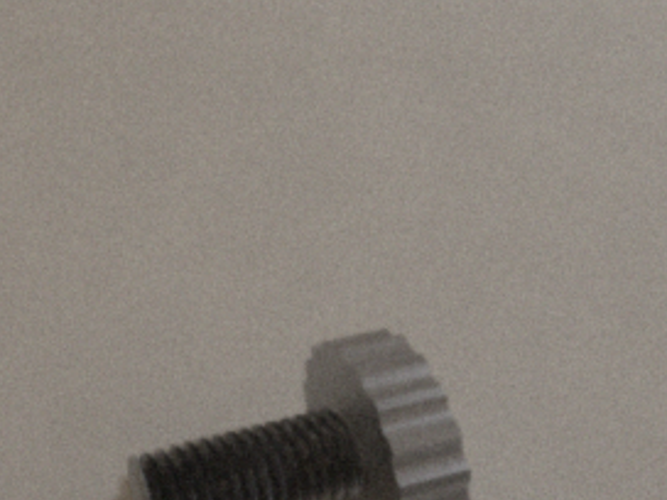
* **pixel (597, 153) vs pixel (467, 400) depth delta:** 9 cm
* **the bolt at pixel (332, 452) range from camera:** 19 cm
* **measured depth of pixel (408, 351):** 19 cm
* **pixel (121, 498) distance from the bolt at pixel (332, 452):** 6 cm
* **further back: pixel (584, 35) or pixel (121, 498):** Pixel (584, 35)
